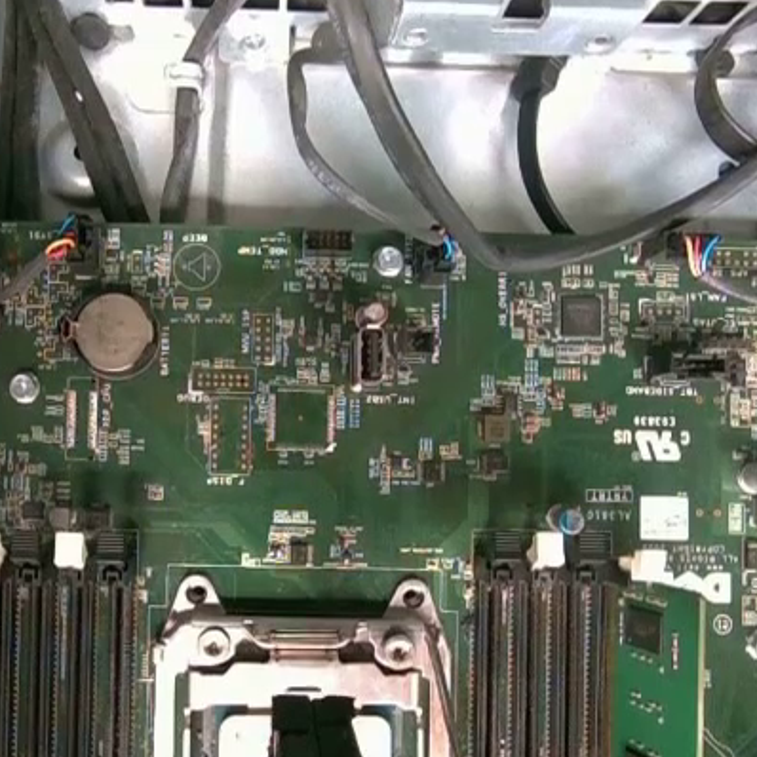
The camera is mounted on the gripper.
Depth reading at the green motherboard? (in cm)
Looks like 19.8cm.

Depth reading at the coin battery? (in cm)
Looks like 19.2cm.

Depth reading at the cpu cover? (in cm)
Looks like 19.0cm.

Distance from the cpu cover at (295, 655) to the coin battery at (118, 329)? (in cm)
The distance is about 9.4cm.

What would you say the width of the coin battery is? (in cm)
I'd put it at 2.0cm.

